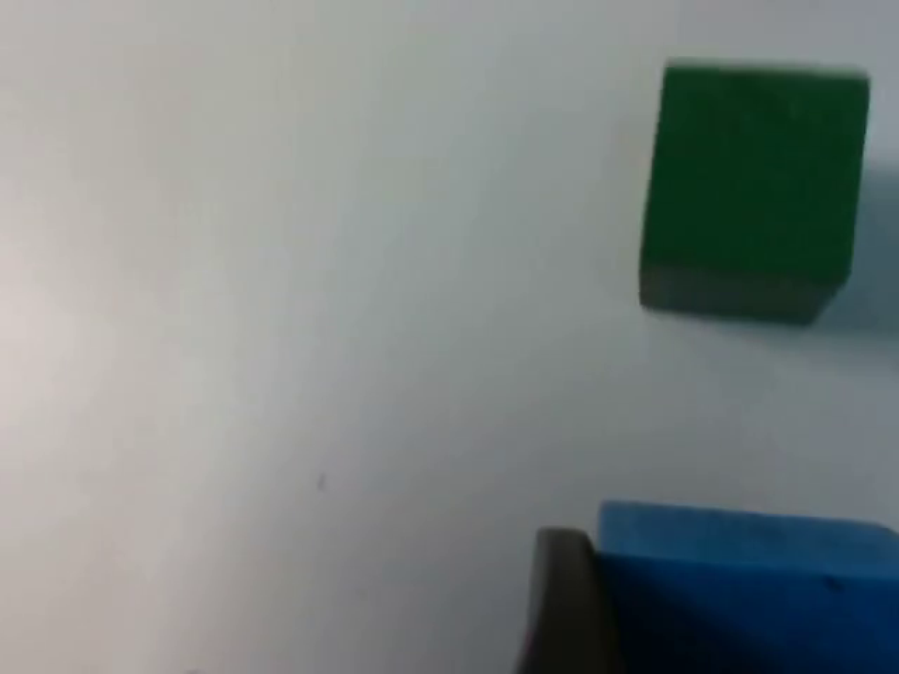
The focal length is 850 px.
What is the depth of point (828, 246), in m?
0.203
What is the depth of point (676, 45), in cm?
27.1
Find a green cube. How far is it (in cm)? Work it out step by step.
Location: (760, 146)
Edges: (740, 316), (766, 67)
Apparent size = √((766 − 740)² + (316 − 67)²) = 250 px
Real size ≈ 6.7 cm
Depth = focal length × real size / apparent size = 850 × 6.7 / 250 = 22.8 cm
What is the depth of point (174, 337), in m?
0.292
